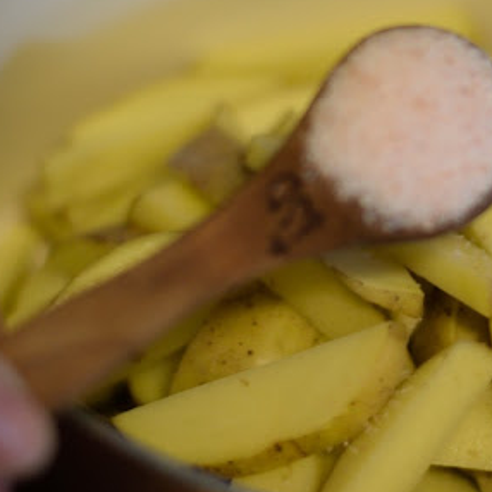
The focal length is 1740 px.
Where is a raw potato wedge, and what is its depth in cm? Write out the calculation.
Position in the image: (277, 405)
Edge pixels: (126, 436), (412, 363)
Span in pixels = sqrt((412 - 126)^2 + (436 - 363)^2) = 295 px
Real span ≈ 7.0 cm
Depth = focal length * real span / span in pixels = 1740 * 7.0 / 295 = 41.3 cm
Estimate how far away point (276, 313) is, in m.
0.443
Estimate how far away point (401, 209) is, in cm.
40.5
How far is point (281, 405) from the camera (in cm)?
41.2
